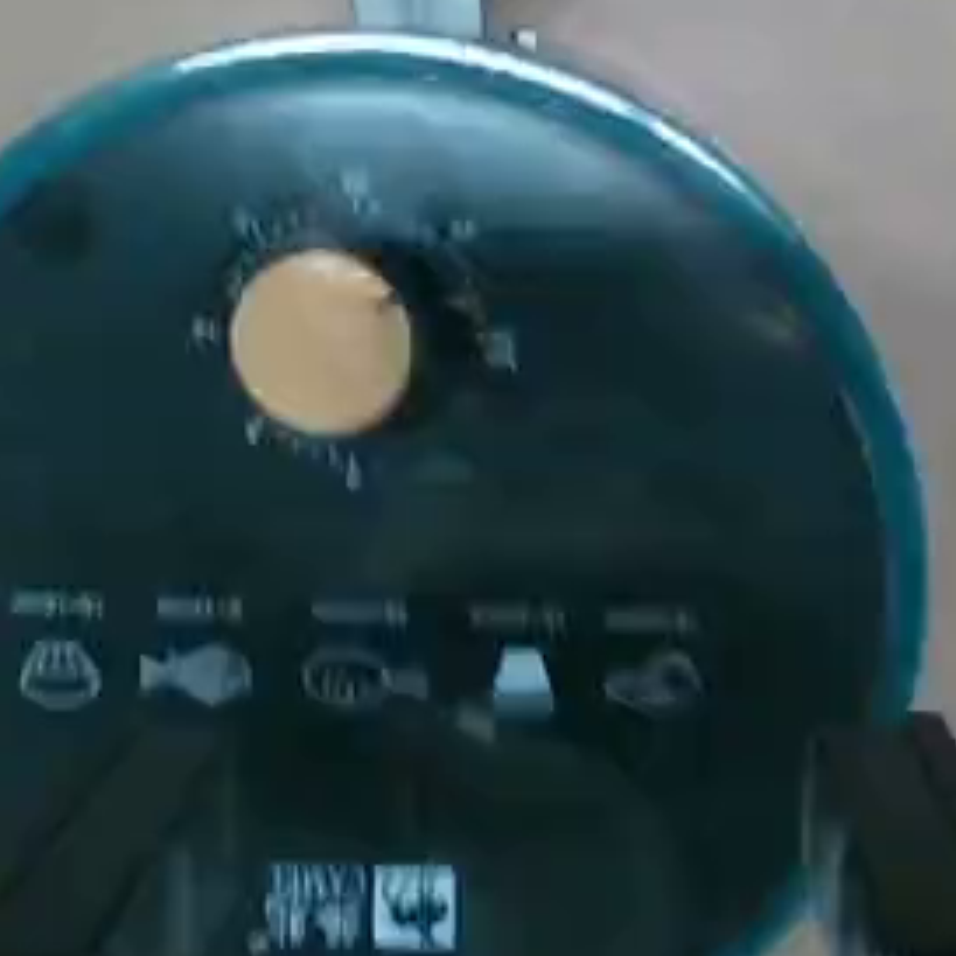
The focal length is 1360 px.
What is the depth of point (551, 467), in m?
0.247
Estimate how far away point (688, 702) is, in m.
0.254
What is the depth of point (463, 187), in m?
0.239
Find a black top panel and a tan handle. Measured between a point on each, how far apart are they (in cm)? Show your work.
Black top panel: pixel (358, 618), depth: about 25.0 cm
Tan handle: pixel (323, 344), depth: about 22.3 cm
Gap across the image: about 5.1 cm
Depth gap = 25.0 - 22.3 = 2.7 cm
Distance = sqrt(gap across the image^2 + depth gap^2) = sqrt(5.1^2 + 2.7^2) = 5.8 cm
